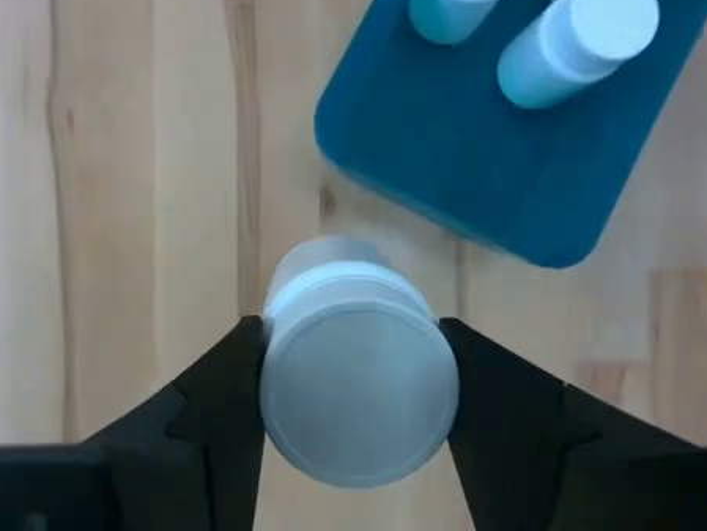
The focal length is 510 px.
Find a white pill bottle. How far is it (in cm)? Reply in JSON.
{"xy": [358, 382], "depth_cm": 8.8}
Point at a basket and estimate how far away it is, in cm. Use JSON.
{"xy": [488, 185], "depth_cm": 27.9}
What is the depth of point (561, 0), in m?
0.213
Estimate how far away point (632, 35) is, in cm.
19.8
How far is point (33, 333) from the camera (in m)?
0.277
